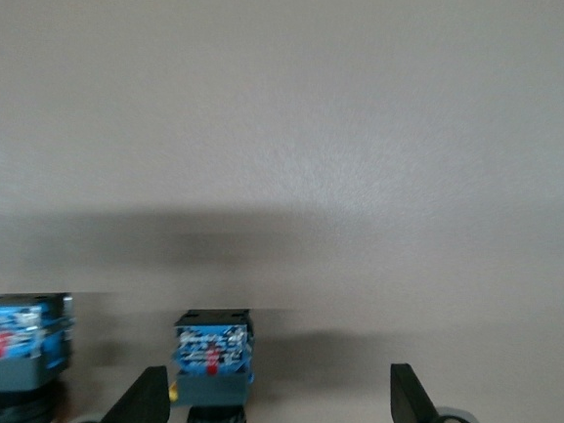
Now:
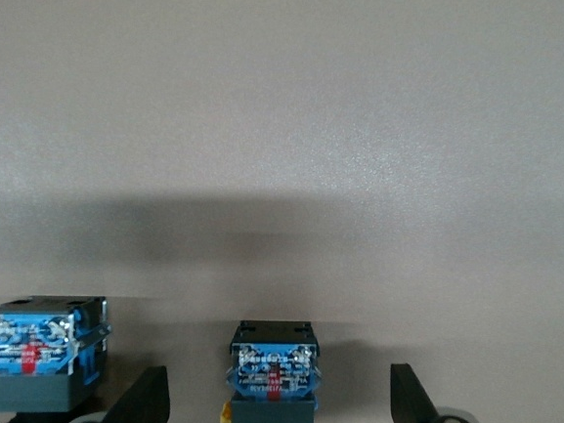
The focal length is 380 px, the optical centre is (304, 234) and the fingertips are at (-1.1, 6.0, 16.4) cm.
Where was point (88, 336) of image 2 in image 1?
[53, 325]
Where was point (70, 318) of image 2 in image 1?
[37, 310]
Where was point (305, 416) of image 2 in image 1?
[240, 387]
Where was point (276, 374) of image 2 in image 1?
[212, 351]
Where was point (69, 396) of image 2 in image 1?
[35, 377]
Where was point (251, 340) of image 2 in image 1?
[192, 323]
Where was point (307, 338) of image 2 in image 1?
[240, 321]
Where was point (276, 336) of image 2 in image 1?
[213, 320]
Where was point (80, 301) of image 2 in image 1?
[46, 296]
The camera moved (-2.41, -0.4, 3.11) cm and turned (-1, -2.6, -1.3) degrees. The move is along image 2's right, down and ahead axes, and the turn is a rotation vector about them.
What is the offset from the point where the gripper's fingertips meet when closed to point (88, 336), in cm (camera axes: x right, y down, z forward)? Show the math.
Match in image 1: (53, 325)
Lens distortion: small
Corrected for the turn = (53, 325) rotated by (1, 2.6, 1.3) degrees = (76, 310)
Shift in y = 310 - 336 = -26 px
Pixels from centre = 310 - 234 = 76 px
Depth = (focal length × move down - pixels from centre × move ahead) / shift = (380 × (-0.4) - 76 × 3.11) / (-26) = (-152 - 236.36) / (-26) = -388.36 / (-26) = 14.9 cm
Right of the camera ≈ -8.6 cm
Down from the camera ≈ 4.1 cm
From the fingertips = (right, down, depth) - fingertips = (-8.6, 4.1, 14.9) - (-1.1, 6.0, 16.4) = (-7.5, -1.9, -1.5) cm
Between the fingers? no
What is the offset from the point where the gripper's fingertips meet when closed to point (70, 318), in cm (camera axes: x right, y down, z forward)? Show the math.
Match in image 1: (37, 310)
Lens distortion: small
Corrected for the turn = (37, 310) rotated by (1, 2.6, 1.3) degrees = (61, 295)
Shift in y = 295 - 318 = -23 px
Pixels from centre = 295 - 234 = 61 px
Depth = (focal length × move down - pixels from centre × move ahead) / shift = (380 × (-0.4) - 61 × 3.11) / (-23) = (-152 - 189.71) / (-23) = -341.71 / (-23) = 14.9 cm
Right of the camera ≈ -9.3 cm
Down from the camera ≈ 3.4 cm
From the fingertips = (right, down, depth) - fingertips = (-9.3, 3.4, 14.9) - (-1.1, 6.0, 16.4) = (-8.2, -2.6, -1.5) cm
Between the fingers? no
